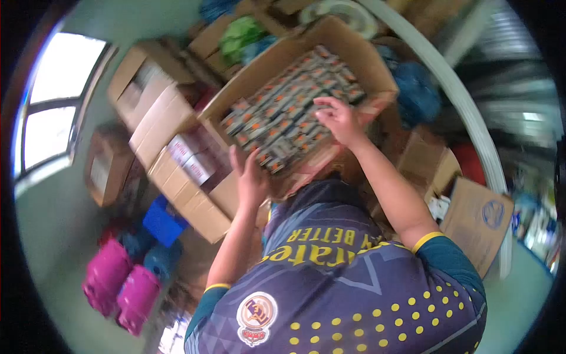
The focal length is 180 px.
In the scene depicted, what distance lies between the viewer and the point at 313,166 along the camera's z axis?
534 mm

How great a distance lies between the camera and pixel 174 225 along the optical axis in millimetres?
1025

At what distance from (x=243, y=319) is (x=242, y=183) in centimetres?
36.1

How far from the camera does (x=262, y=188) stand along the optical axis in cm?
49.5

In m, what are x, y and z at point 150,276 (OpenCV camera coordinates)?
(-1.260, 0.837, 1.058)

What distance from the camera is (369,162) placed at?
38.3cm

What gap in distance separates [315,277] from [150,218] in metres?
1.45

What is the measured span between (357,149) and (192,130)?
57.1 cm

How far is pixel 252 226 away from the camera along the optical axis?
0.47m

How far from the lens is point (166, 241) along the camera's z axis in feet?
3.51

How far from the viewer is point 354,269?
0.698 feet

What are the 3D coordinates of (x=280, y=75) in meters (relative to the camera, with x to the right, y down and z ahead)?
(-0.048, -0.423, 0.632)

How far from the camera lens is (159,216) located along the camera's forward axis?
3.421 feet

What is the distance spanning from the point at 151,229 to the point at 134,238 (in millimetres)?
397

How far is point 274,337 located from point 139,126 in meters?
0.82

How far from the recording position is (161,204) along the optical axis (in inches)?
39.74

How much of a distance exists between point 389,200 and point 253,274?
12.67 inches

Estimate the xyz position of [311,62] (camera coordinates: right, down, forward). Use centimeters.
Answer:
(7.7, -48.3, 62.1)
